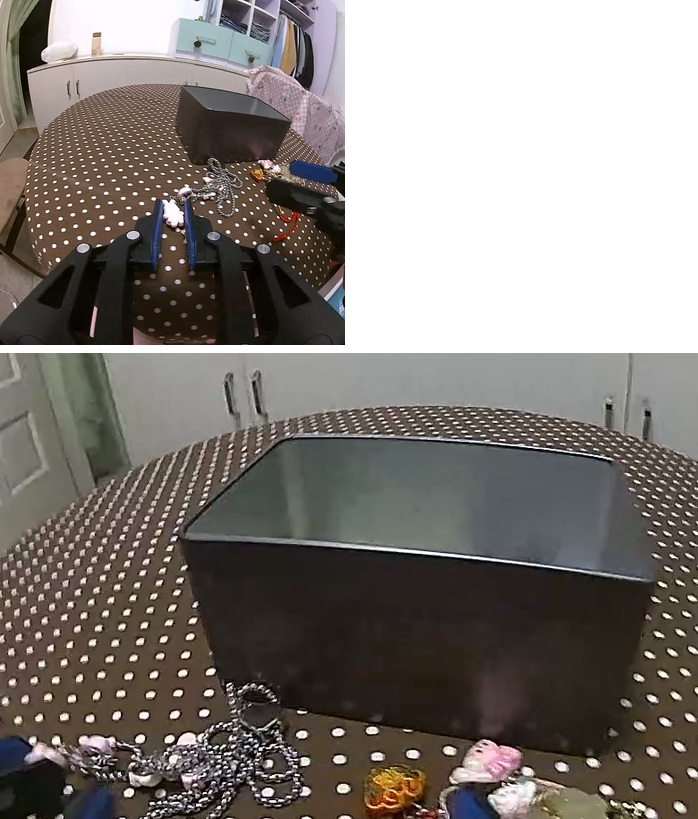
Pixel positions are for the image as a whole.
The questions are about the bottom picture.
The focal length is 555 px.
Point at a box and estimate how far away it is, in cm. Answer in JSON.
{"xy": [418, 618], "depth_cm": 14.9}
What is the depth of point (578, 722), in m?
0.150
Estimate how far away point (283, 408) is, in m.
1.052
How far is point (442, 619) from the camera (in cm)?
14.7
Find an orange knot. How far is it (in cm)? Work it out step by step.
Pixel: (396, 788)
Endpoints: (364, 796), (427, 788)
Size in pixels = √((427 − 364)² + (796 − 788)²) = 64 px
Real size ≈ 1.9 cm
Depth = focal length × real size ÷ size in pixels = 555 × 1.9 ÷ 64 = 16.5 cm
